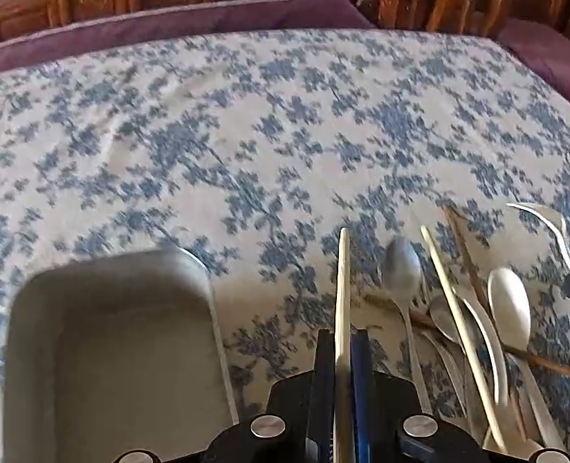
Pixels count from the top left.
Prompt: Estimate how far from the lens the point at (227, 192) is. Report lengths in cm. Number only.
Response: 35.2

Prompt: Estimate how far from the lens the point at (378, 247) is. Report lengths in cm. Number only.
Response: 31.3

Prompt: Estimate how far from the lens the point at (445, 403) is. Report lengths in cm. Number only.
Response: 22.6

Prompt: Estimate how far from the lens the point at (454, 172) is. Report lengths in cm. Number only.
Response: 38.0

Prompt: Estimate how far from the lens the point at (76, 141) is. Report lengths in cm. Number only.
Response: 40.4

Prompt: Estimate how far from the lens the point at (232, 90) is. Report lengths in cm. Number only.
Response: 47.6

